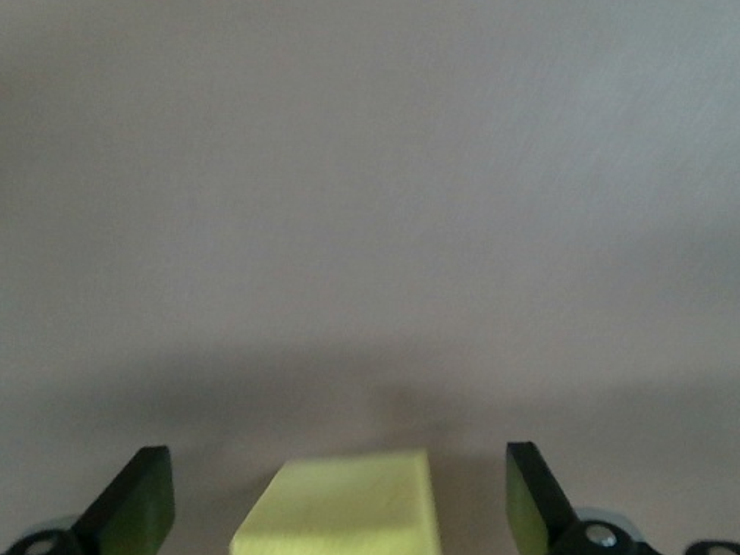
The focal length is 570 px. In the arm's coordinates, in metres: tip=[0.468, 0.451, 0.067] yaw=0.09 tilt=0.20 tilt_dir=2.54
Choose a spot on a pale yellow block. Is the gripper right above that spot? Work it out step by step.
Pale yellow block: at (338, 524)
Where the gripper would land: (377, 392)
Gap right in the picture ≈ -0.002 m
Gap up in the picture ≈ -0.025 m
Picture right, in the arm's axes = (cos(yaw), sin(yaw)) = (cos(0.09), sin(0.09)) = (0.996, 0.090)
Picture up, in the arm's axes = (-sin(yaw), cos(yaw)) = (-0.090, 0.996)
Move = gap right × picture right + gap up × picture up = -0.002 × (0.996, 0.090) + (-0.025) × (-0.090, 0.996) = (0.000, -0.025) m
Target = tip + move = (0.468, 0.451) + (0.000, -0.025) = (0.468, 0.426) m
Distance to move = √(0.000² + (-0.025)²) = 0.025 m
Lined up (within 0.02 m)? 0.025 ≥ 0.02, so no
